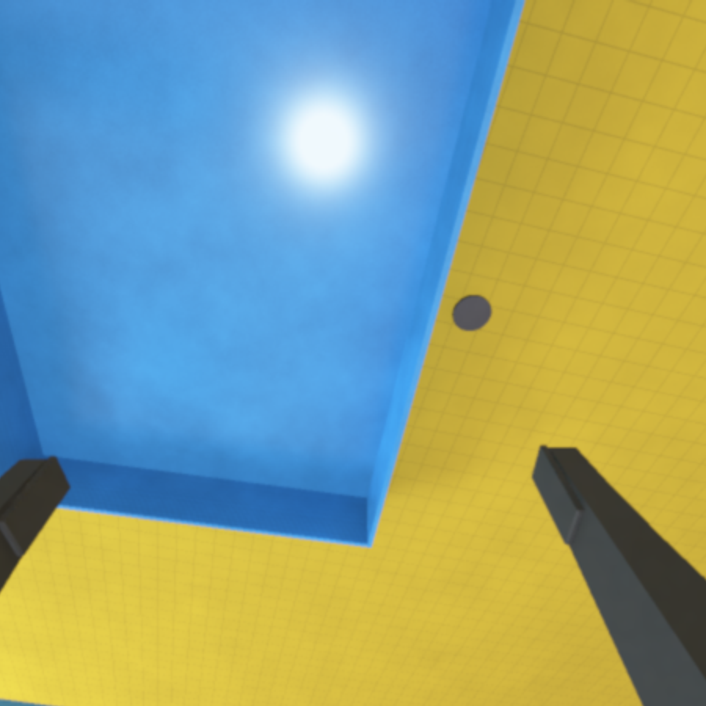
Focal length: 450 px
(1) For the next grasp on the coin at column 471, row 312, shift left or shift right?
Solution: right
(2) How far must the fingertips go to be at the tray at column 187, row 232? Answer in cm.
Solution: approx. 17.0 cm
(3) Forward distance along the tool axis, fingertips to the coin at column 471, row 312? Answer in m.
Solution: approx. 0.152 m
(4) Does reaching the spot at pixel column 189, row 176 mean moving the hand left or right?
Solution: left
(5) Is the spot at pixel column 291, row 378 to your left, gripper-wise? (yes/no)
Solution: yes
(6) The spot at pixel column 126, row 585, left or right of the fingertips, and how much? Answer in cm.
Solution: left 16.9 cm
